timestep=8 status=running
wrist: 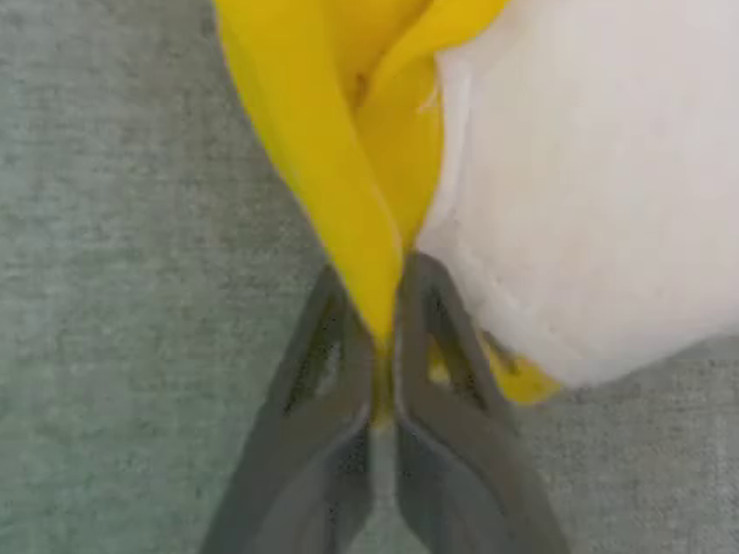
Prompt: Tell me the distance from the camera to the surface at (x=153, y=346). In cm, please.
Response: Looks like 9.8 cm.

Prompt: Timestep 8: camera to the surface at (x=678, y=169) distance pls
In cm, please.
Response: I'd say 9.7 cm.

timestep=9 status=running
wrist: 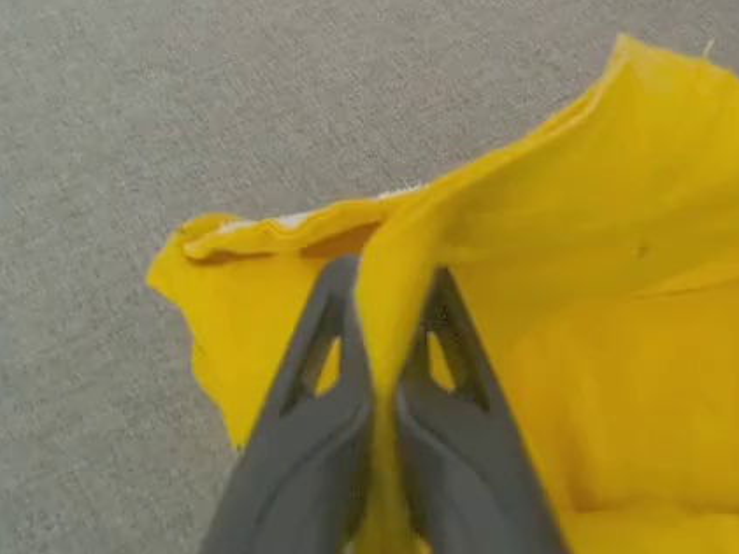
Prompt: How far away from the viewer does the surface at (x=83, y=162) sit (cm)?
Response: I'd say 28.7 cm.

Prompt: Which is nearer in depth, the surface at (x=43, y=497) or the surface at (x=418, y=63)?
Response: Looks like the surface at (x=43, y=497).

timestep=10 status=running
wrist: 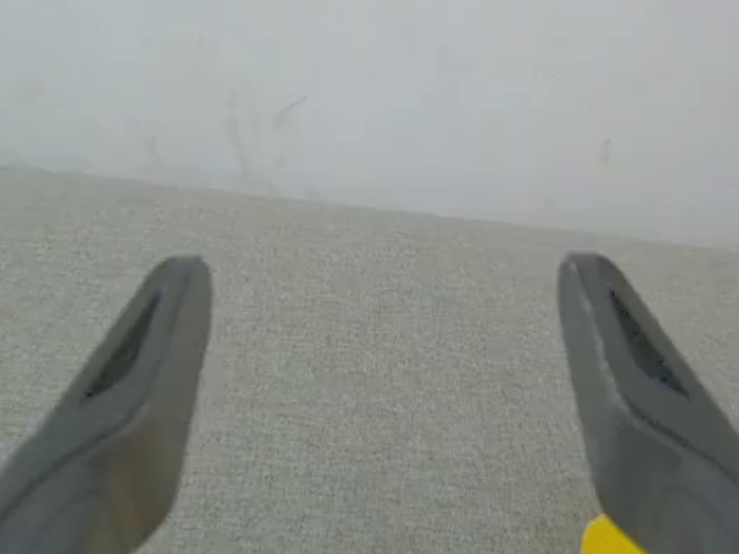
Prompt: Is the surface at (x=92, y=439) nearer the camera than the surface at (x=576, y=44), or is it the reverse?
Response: The surface at (x=92, y=439).

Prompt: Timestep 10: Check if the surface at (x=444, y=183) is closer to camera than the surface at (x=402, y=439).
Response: No

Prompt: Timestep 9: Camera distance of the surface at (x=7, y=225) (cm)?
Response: I'd say 27.3 cm.

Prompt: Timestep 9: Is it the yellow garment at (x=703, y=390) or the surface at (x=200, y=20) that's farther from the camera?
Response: I think the surface at (x=200, y=20).

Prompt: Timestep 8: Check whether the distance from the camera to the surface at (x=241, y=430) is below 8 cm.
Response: No

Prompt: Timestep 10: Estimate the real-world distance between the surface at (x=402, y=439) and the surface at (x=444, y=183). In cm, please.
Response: Approximately 34.4 cm.

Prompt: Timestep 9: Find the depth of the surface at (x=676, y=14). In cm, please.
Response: About 34.4 cm.

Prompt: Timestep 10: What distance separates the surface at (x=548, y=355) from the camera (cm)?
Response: It's 36.3 cm away.

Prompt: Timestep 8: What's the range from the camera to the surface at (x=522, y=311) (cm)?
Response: 9.8 cm or so.

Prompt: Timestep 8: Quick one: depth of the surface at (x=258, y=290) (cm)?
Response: It's 10.1 cm away.

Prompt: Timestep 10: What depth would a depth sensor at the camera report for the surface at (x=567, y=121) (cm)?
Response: About 59.6 cm.

